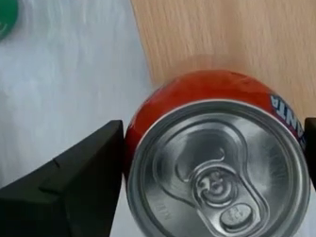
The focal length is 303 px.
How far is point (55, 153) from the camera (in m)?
0.267
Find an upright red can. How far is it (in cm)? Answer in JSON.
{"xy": [215, 167], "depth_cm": 9.1}
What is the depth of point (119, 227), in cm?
27.3
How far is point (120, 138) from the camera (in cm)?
9.5
